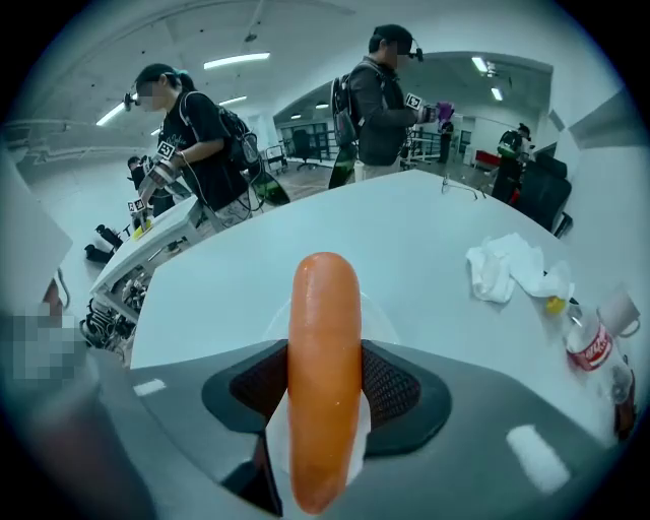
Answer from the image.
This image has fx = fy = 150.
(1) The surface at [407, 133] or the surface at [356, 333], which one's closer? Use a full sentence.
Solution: Of the surface at [356, 333] and the surface at [407, 133], nearest the camera position is the surface at [356, 333].
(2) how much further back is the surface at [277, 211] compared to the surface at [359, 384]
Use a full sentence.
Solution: The range offset of the surface at [277, 211] beyond the surface at [359, 384] is 0.29 m.
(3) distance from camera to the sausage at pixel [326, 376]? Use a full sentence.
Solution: The photo places the sausage at pixel [326, 376] at a depth of 0.08 m.
